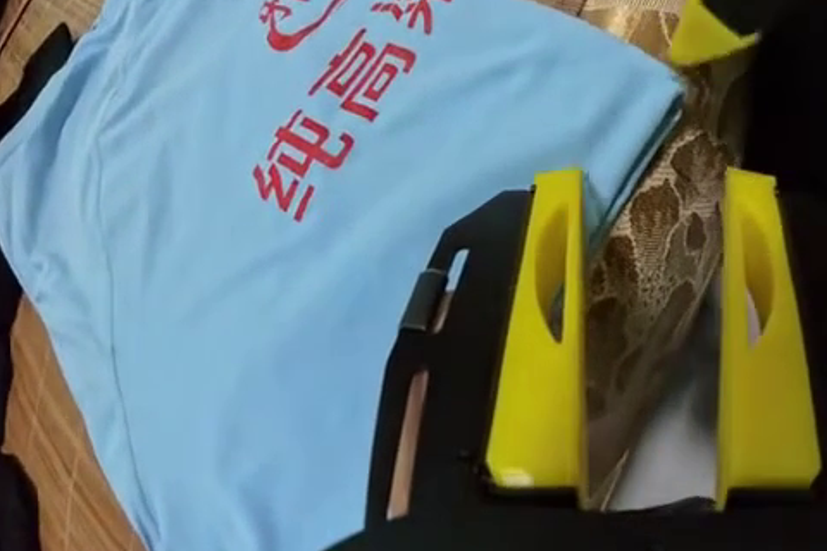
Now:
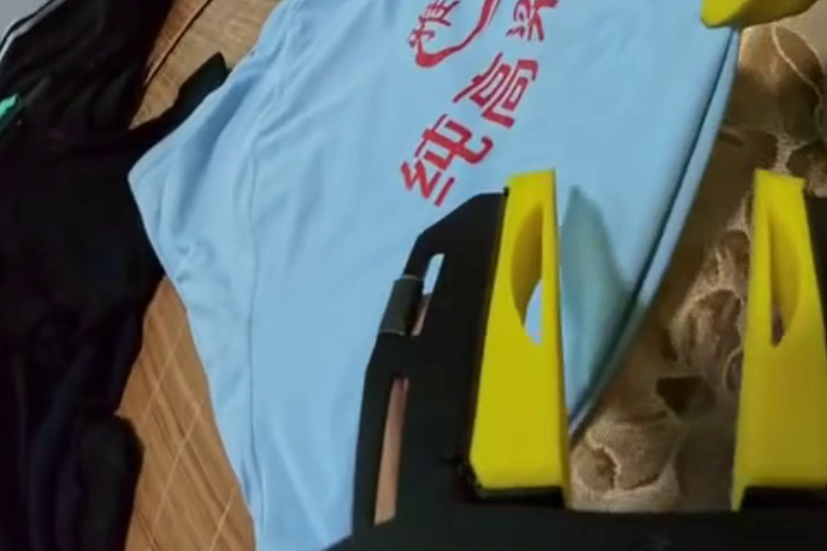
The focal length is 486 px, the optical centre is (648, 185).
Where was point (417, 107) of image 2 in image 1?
[270, 98]
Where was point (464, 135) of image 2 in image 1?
[321, 133]
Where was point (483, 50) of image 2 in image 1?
[342, 27]
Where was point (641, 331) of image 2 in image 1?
hidden
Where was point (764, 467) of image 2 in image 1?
on the gripper
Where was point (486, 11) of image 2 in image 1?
out of view
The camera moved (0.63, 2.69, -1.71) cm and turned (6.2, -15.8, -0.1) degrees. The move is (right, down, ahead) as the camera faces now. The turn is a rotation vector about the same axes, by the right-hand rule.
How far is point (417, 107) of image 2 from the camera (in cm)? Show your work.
Match in image 1: (270, 98)
Lens distortion: too large to triangulate
Depth by eye ≈ 28.5 cm
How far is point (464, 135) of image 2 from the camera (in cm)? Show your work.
Match in image 1: (321, 133)
Lens distortion: too large to triangulate
Depth by eye ≈ 26.5 cm
